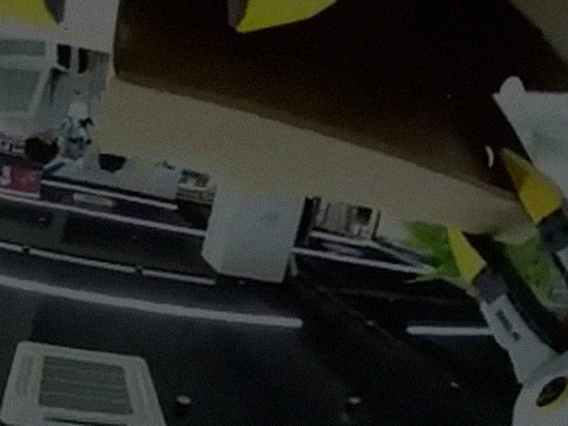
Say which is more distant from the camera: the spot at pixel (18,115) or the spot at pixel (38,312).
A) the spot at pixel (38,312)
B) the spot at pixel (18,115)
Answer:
A)
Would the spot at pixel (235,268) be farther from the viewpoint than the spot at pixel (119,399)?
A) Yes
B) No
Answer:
A)
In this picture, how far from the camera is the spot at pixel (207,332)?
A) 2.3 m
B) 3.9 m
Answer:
B)
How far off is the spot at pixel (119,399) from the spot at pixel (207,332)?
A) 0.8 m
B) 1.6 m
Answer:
B)
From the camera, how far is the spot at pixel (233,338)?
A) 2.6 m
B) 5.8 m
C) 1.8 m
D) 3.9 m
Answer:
D)
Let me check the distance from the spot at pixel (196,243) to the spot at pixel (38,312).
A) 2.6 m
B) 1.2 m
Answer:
A)
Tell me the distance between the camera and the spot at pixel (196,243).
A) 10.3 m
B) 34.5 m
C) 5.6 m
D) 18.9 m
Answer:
C)
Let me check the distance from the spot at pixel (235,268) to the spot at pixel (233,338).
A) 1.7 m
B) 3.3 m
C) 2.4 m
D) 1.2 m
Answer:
A)
